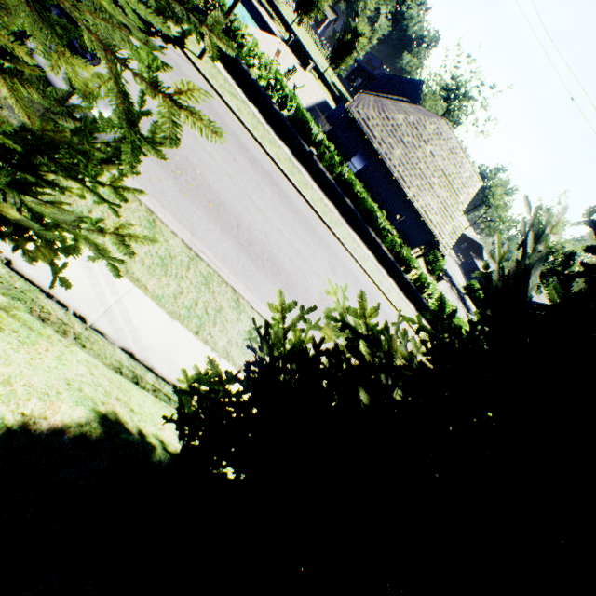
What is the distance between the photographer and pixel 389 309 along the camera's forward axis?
17078 millimetres

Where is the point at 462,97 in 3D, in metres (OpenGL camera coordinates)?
(31.21, 38.11, -56.59)

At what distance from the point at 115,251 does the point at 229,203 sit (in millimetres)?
4732

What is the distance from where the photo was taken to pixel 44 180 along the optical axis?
252 centimetres

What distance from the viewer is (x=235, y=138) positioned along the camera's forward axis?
12414 millimetres

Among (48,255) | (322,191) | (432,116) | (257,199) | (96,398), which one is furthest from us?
(432,116)

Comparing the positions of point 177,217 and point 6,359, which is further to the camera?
point 177,217

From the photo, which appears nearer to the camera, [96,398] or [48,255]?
[48,255]

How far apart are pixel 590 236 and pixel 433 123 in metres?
23.1

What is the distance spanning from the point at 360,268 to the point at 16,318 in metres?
15.7

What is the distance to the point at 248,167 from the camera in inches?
474

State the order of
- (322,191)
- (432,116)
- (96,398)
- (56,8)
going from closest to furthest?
(96,398), (56,8), (322,191), (432,116)

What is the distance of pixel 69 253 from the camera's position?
2.04 meters

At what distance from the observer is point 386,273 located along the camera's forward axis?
19891mm

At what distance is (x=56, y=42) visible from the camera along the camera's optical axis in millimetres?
1537

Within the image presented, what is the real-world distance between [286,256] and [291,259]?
0.25 metres

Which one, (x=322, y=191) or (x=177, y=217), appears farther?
(x=322, y=191)

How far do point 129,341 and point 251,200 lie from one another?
7338 millimetres

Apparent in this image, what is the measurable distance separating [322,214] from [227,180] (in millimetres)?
6595

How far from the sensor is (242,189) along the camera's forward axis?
35.6 ft

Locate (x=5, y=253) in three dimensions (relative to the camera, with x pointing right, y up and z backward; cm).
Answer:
(-435, 66, -443)

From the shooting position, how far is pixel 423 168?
20.5 m

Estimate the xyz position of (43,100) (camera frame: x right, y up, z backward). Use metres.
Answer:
(-1.42, 1.10, -1.66)
